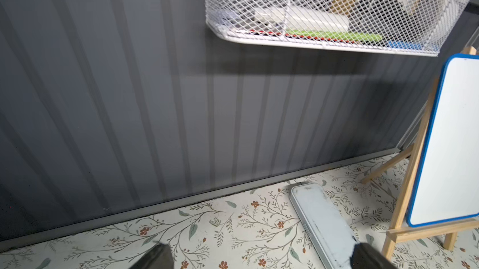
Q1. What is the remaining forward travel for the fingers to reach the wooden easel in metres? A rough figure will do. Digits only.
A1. 0.18

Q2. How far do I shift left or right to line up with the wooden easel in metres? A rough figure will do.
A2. 0.26 right

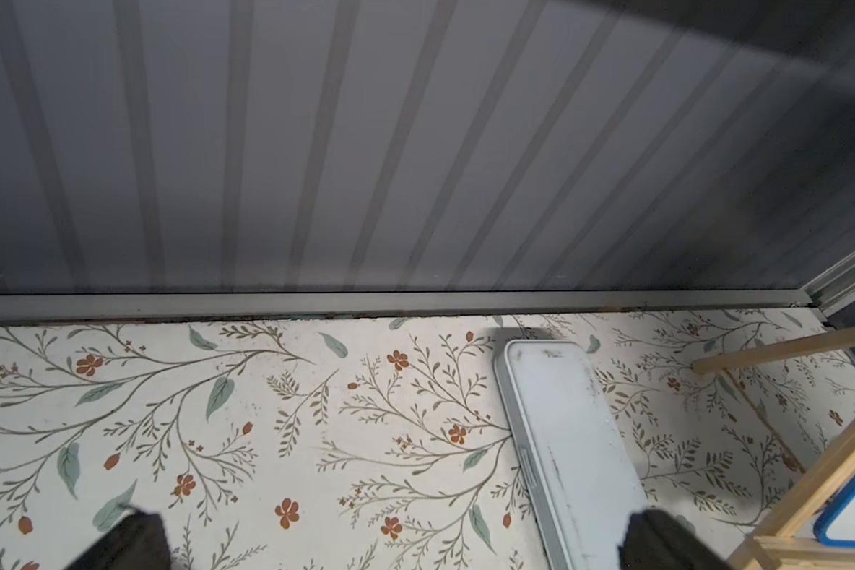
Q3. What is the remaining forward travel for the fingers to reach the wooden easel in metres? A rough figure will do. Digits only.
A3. 0.14

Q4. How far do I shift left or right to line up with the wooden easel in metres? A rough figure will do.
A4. 0.27 right

